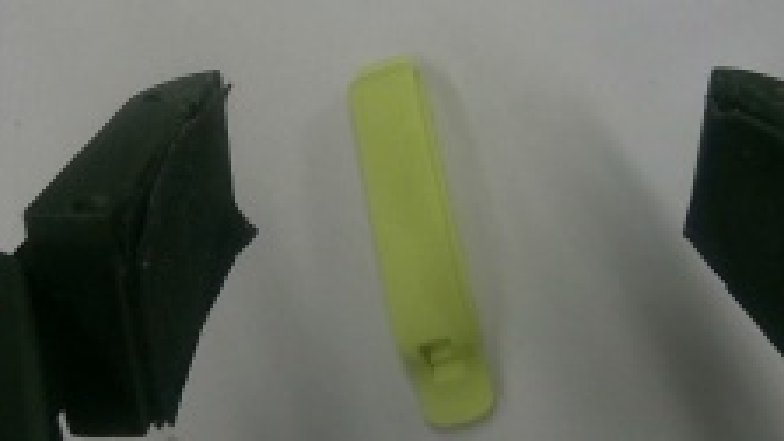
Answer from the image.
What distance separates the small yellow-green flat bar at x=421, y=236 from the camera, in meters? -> 0.130
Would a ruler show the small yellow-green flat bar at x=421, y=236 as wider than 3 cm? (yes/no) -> No
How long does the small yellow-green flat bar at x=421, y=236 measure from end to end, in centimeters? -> 6.5
